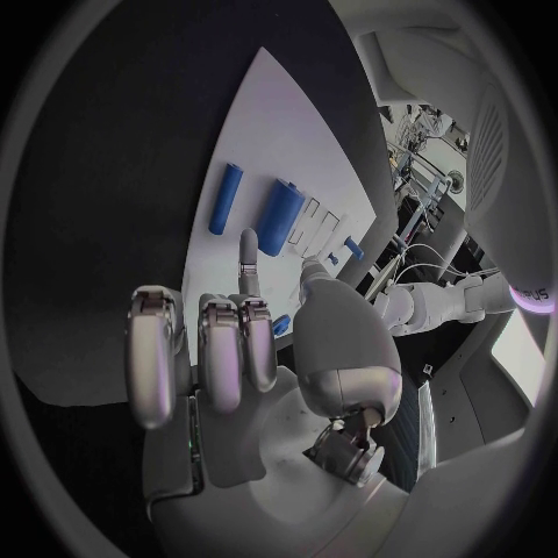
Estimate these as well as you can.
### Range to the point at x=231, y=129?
Roughly 0.099 m from the viewpoint.

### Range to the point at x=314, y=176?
Roughly 0.170 m from the viewpoint.

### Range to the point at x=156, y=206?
Roughly 0.102 m from the viewpoint.

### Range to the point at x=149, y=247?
Roughly 0.116 m from the viewpoint.

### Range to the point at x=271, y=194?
Roughly 0.146 m from the viewpoint.

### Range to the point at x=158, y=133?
Roughly 0.072 m from the viewpoint.

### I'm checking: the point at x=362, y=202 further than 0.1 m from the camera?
Yes

